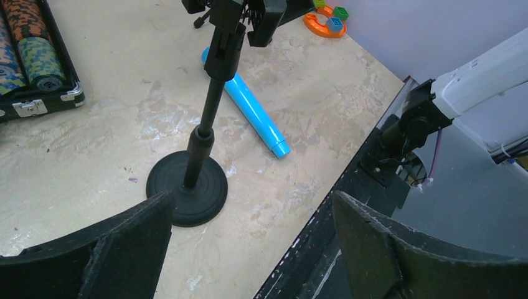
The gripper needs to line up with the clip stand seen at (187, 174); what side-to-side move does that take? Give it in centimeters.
9.0 left
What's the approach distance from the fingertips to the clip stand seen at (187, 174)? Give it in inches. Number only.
4.6
